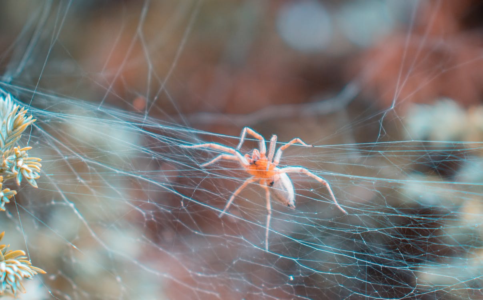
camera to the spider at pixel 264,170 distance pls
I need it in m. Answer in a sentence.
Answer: The depth of the spider at pixel 264,170 is 0.058 m.
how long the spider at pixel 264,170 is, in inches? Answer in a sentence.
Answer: End to end, the spider at pixel 264,170 spans about 1.1 in.
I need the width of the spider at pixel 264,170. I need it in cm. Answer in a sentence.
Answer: The spider at pixel 264,170 is approximately 1.8 cm in width.
